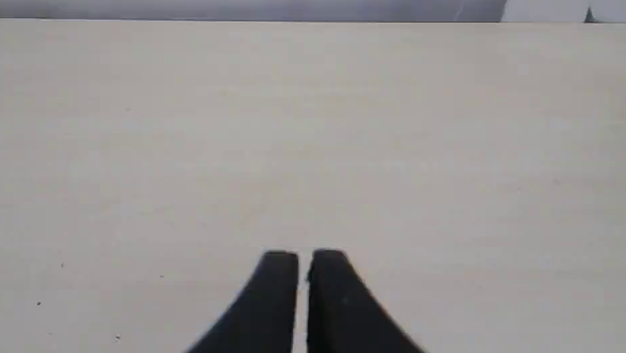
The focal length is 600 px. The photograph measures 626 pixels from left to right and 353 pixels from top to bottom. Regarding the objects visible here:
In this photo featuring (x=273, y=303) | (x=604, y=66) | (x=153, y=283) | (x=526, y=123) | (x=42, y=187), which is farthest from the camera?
(x=604, y=66)

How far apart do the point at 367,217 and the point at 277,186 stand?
7.0cm

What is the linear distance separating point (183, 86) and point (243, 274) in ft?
0.826

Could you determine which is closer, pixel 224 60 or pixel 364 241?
pixel 364 241

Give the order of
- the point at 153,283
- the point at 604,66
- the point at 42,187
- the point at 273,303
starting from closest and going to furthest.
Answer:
the point at 273,303
the point at 153,283
the point at 42,187
the point at 604,66

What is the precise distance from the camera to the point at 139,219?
0.395 m

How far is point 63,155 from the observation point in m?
0.448

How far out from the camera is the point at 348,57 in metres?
0.619

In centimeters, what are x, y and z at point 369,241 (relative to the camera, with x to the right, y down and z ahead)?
(3.6, 4.2, 38.9)

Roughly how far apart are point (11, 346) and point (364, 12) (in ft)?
1.812

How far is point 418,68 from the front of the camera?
0.606m

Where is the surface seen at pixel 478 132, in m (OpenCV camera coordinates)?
(0.139, -0.037, 0.509)

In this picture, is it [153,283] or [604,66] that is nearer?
[153,283]

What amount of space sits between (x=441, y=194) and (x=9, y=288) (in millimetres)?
285

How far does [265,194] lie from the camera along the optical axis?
42.2 centimetres

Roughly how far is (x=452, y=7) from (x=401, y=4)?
64 mm

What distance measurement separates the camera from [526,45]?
2.196 feet

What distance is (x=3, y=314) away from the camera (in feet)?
1.062

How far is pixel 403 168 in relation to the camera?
1.508ft

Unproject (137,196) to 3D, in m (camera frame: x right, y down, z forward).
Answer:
(-0.122, 0.014, 0.413)

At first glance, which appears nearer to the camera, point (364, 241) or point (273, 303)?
point (273, 303)

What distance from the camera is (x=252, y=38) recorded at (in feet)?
2.128

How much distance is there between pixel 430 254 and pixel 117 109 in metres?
0.292
